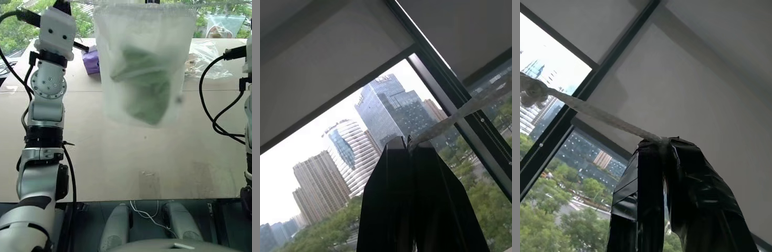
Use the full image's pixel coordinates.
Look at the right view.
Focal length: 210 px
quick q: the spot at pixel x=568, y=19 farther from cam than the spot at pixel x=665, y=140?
Yes.
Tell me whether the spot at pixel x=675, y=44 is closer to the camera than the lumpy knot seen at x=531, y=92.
No.
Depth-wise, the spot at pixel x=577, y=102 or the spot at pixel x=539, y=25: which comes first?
The spot at pixel x=577, y=102.
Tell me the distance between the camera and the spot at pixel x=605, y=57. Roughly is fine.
860 mm.
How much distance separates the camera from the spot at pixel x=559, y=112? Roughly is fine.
772 mm.
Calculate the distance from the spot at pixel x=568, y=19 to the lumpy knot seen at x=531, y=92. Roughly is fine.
891 mm.
